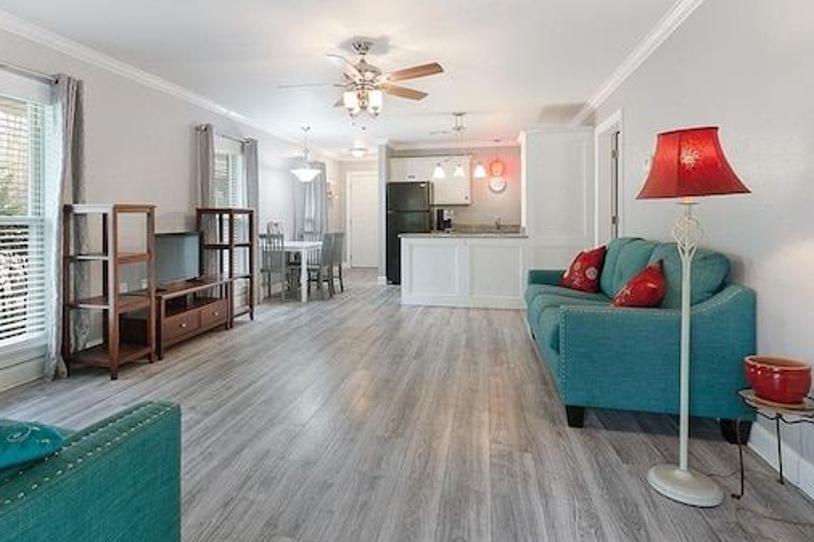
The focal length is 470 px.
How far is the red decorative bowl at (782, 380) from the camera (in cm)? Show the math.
Edge pixels: (745, 378), (812, 378)
Real size: about 25.3 cm
Size in pixels = 812 - 745 = 67 px
Distance from the camera = focal length * real size / size in pixels = 470 * 25.3 / 67 = 177.5 cm
